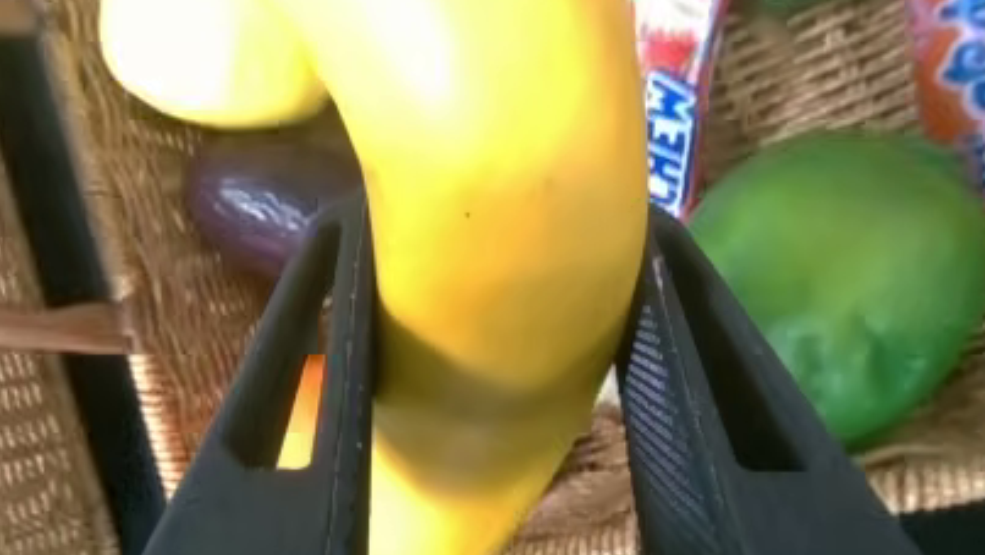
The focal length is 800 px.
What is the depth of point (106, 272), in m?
0.242
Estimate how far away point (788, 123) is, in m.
0.219
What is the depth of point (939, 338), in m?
0.159
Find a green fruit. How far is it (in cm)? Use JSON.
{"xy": [844, 233], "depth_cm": 16.0}
